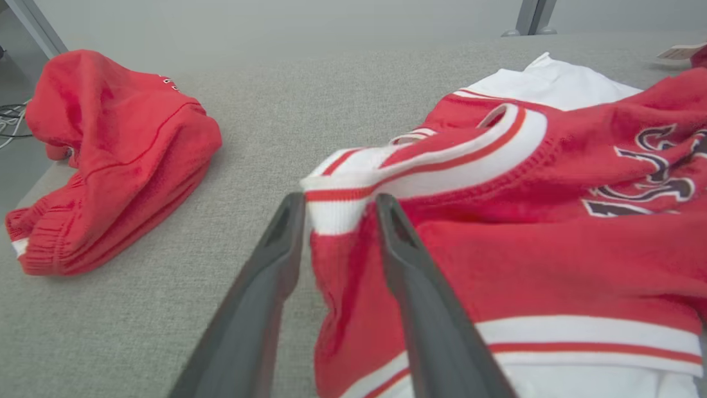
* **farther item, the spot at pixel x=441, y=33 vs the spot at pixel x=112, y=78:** the spot at pixel x=441, y=33
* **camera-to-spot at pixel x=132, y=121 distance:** 22cm
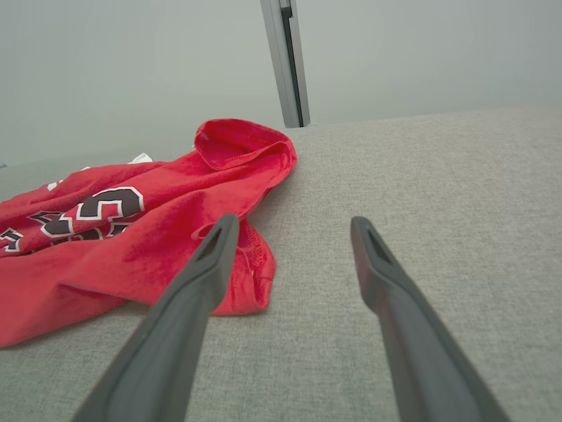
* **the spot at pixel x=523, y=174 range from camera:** 22cm
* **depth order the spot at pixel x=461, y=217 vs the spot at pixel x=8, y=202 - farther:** the spot at pixel x=8, y=202
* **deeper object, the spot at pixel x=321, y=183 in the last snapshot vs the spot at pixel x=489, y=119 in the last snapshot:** the spot at pixel x=489, y=119 in the last snapshot
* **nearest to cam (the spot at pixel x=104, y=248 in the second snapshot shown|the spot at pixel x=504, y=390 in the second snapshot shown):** the spot at pixel x=504, y=390 in the second snapshot shown
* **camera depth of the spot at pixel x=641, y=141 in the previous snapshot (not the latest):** 18cm
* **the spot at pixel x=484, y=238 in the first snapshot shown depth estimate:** 15cm
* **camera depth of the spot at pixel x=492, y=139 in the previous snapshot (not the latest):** 15cm
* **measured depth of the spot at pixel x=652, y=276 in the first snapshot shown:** 13cm
